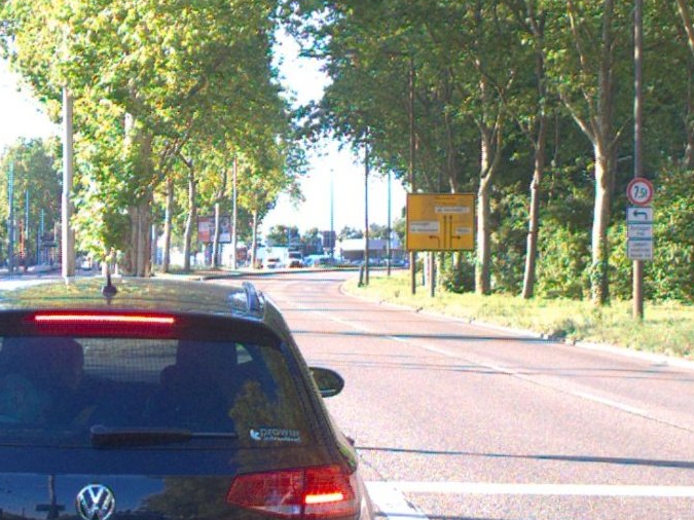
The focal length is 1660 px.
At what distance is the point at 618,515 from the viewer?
426 inches

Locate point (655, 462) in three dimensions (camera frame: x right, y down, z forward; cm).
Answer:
(249, 157, 1384)

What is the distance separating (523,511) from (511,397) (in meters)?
9.92

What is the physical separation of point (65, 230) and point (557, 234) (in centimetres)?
3667

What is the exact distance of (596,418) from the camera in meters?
17.9

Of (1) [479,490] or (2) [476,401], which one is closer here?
(1) [479,490]

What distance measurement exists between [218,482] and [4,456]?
62 centimetres

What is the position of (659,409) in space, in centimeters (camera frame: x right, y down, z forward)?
(353, 162, 1934)

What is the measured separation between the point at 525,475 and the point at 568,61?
129ft

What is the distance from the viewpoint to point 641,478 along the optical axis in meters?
12.7

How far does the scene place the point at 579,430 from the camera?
16455 mm

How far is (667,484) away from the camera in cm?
1239

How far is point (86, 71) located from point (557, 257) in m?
38.2

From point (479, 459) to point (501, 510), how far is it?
8.78ft

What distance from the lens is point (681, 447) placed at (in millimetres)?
15165

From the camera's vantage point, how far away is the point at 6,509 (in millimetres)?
4597

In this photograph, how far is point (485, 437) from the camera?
15.5m

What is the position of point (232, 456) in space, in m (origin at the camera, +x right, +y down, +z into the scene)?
(-0.33, 0.54, 4.80)

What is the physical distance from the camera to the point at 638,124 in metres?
80.1
